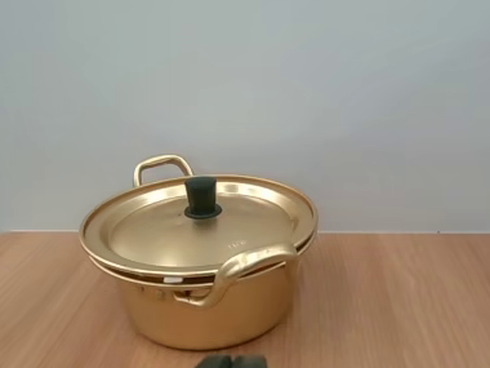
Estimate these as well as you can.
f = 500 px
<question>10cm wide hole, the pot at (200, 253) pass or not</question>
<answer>No</answer>
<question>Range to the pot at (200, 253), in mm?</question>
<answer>About 316mm</answer>
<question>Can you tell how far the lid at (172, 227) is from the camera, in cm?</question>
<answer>About 34.9cm</answer>
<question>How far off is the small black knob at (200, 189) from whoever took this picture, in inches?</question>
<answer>About 14.0in</answer>
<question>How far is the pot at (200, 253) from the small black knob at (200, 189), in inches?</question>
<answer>About 2.4in</answer>
